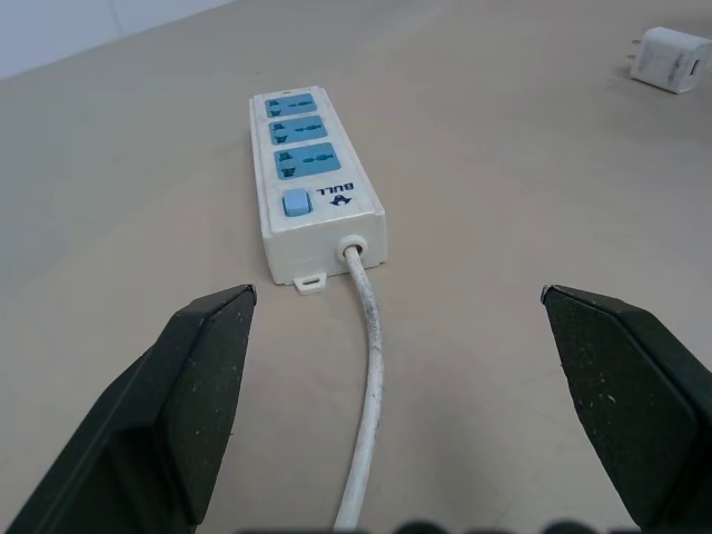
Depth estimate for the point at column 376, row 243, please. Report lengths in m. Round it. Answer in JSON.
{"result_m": 0.20}
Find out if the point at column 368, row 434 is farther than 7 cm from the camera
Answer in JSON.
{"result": true}
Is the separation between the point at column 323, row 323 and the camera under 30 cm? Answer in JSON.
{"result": true}
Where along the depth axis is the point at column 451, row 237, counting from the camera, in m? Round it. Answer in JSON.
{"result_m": 0.23}
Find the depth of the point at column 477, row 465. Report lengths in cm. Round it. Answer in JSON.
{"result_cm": 14}
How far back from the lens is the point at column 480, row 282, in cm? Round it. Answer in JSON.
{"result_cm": 20}
